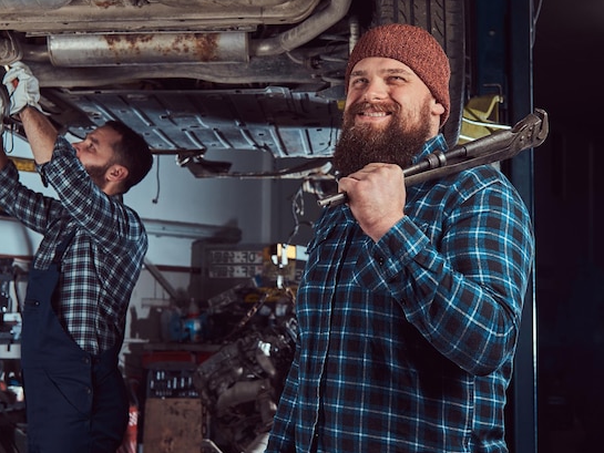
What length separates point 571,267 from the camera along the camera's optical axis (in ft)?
19.3

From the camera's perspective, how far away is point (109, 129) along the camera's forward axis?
284 cm

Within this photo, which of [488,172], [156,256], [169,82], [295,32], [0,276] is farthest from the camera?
[156,256]

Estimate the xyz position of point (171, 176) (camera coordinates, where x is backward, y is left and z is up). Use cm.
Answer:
(-863, 143, 55)

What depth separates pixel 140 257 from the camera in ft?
9.16

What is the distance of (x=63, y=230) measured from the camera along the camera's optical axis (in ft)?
8.87

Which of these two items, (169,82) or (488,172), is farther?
(169,82)

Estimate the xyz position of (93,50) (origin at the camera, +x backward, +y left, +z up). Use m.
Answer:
(-2.31, 0.61, 0.52)

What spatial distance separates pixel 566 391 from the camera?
571 cm

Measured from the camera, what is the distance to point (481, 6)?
2.47 metres

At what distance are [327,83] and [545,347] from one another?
149 inches

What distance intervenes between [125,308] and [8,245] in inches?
149

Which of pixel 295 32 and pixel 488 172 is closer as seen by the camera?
pixel 488 172

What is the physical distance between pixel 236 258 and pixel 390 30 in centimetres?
726

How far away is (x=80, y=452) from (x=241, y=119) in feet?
4.36

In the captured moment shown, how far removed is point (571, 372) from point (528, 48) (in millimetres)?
3818

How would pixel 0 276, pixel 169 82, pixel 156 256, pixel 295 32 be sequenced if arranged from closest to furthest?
pixel 295 32 → pixel 169 82 → pixel 0 276 → pixel 156 256

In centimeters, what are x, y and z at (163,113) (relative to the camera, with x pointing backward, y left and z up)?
(-291, 51, 42)

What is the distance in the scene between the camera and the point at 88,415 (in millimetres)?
2508

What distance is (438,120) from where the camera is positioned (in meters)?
1.55

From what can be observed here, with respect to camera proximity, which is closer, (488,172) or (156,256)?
(488,172)

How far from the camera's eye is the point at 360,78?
1.52 meters

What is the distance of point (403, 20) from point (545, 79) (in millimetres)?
4268
